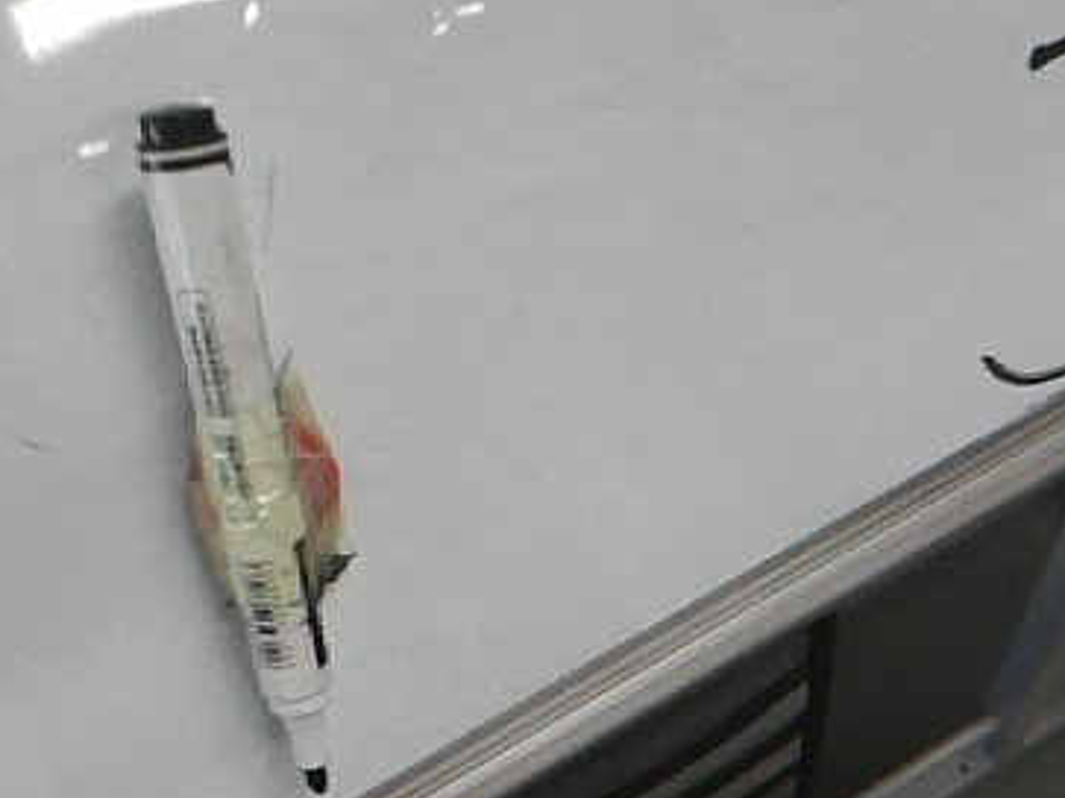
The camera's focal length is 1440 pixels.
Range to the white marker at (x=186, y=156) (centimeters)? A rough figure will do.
24 cm
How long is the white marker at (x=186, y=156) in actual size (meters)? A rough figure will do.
0.14 m
